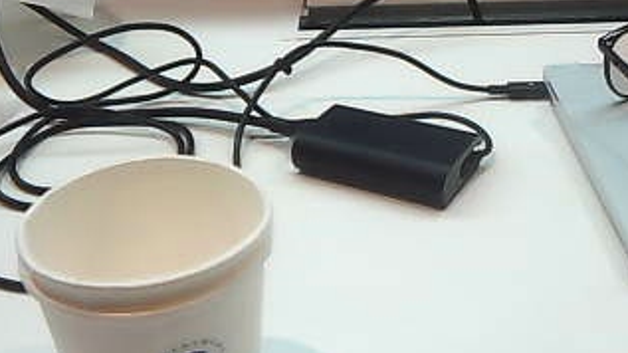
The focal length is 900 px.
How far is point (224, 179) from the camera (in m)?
0.297
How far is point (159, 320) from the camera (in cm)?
25.0
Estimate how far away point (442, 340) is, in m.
0.361
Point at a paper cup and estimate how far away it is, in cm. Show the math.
Position in the image: (147, 314)
Opposite edges: (43, 317), (260, 333)
Size in pixels = sqrt((260 - 43)^2 + (333 - 317)^2) = 218 px
Actual size: about 6.4 cm
Depth = focal length * actual size / size in pixels = 900 * 6.4 / 218 = 26.4 cm
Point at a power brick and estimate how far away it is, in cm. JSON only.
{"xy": [387, 155], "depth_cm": 45.6}
